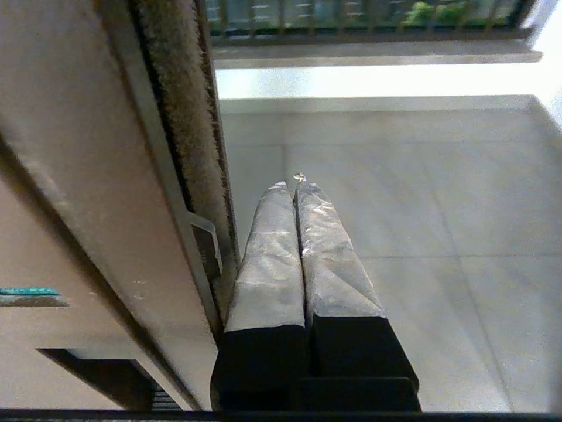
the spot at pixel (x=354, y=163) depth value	166.1cm
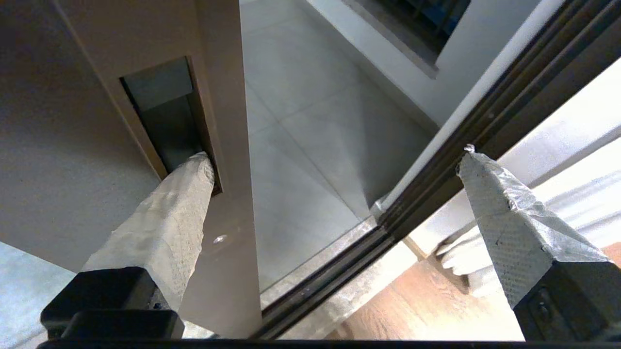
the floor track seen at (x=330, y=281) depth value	116.1cm
